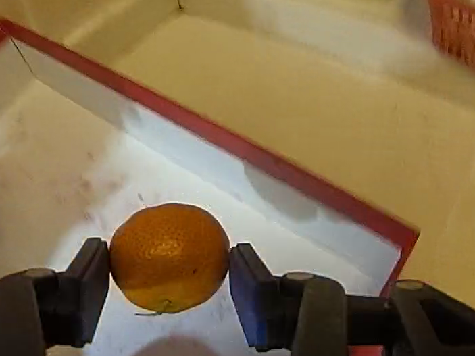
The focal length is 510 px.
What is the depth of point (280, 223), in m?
0.271
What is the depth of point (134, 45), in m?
0.497
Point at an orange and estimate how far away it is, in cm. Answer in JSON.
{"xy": [169, 255], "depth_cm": 13.3}
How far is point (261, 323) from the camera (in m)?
0.099
